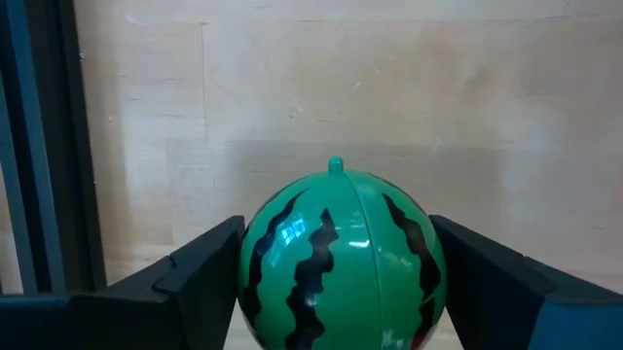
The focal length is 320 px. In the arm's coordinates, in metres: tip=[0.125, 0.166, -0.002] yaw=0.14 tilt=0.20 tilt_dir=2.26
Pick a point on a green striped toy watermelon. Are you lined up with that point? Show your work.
Green striped toy watermelon: at (339, 258)
Spot straight below the gripper: (343, 233)
Error right in the picture ≈ -0.001 m
Error up in the picture ≈ 0.008 m (as if seen from straight overhead; perspective puts the point's pixel below the landing spot)
Picture right, in the arm's axes = (cos(yaw), sin(yaw)) = (cos(0.14), sin(0.14)) = (0.990, 0.140)
Picture up, in the arm's axes = (-sin(yaw), cos(yaw)) = (-0.140, 0.990)
Move = error right × picture right + error up × picture up = -0.001 × (0.990, 0.140) + 0.008 × (-0.140, 0.990) = (-0.002, 0.008) m
Target = tip + move = (0.125, 0.166) + (-0.002, 0.008) = (0.123, 0.174) m
Length of the move = √((-0.002)² + 0.008²) = 0.008 m
Lined up (within 0.02 m)? 0.008 < 0.02, so yes
